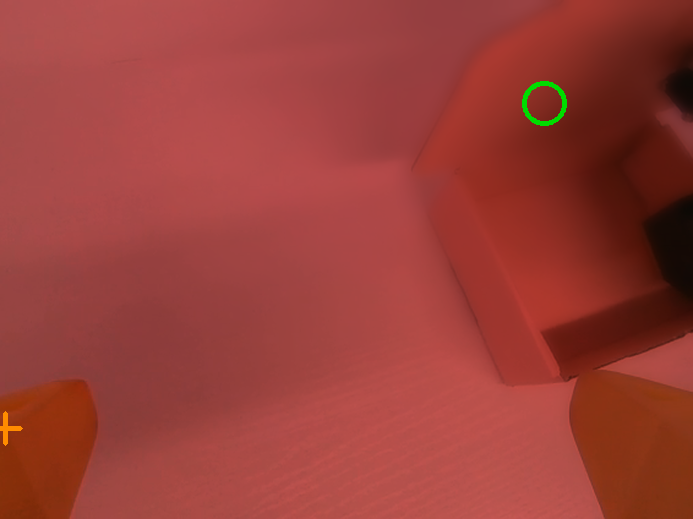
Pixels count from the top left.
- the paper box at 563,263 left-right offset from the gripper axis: Right by 13.8 cm
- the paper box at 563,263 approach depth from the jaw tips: 16.9 cm
